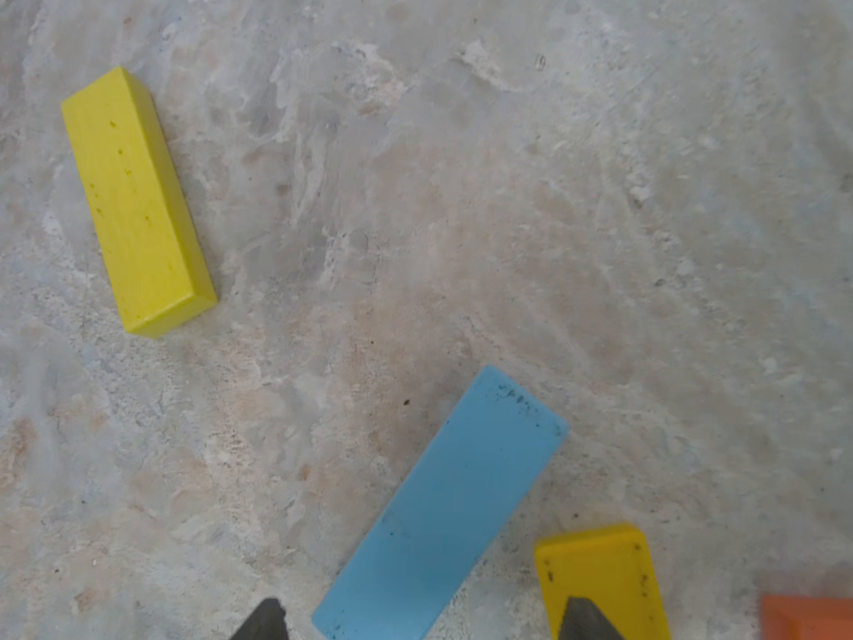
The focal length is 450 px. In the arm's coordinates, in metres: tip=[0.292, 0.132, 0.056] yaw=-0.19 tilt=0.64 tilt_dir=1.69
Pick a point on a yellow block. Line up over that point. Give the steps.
Yellow block: pixel (162, 288)
Going straight down, the gripper lands at: (452, 570)
Error right in the image ≈ -0.097 m
Error up in the image ≈ 0.079 m
Image right, in the arm's axes = (cos(yaw), sin(yaw)) = (cos(-0.19), sin(-0.19)) = (0.982, -0.189)
Image up, in the arm's axes = (-sin(yaw), cos(yaw)) = (0.189, 0.982)
Move = error right * image right + error up * image up = -0.097 * (0.982, -0.189) + 0.079 * (0.189, 0.982) = (-0.080, 0.096) m
Goal = tip + move = (0.292, 0.132) + (-0.080, 0.096) = (0.212, 0.228) m
Length of the move = sqrt((-0.080)^2 + 0.096^2) = 0.125 m
Lined up before moving (within 0.02 m)? 0.125 >= 0.02, so no
